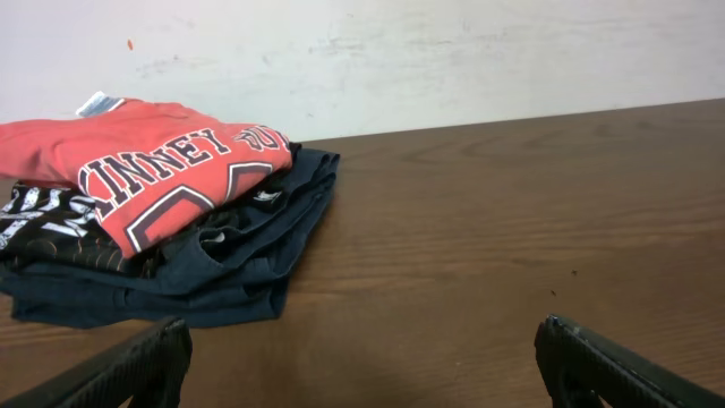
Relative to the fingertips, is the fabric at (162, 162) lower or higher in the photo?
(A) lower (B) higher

(B) higher

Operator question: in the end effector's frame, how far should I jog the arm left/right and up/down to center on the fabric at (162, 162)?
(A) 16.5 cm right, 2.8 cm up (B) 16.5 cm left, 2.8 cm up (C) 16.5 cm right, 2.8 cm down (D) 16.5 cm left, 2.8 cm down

(D) 16.5 cm left, 2.8 cm down

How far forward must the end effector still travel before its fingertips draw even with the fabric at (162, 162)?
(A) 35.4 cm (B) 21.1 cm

(B) 21.1 cm

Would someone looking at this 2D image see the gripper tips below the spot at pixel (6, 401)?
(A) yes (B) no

(B) no

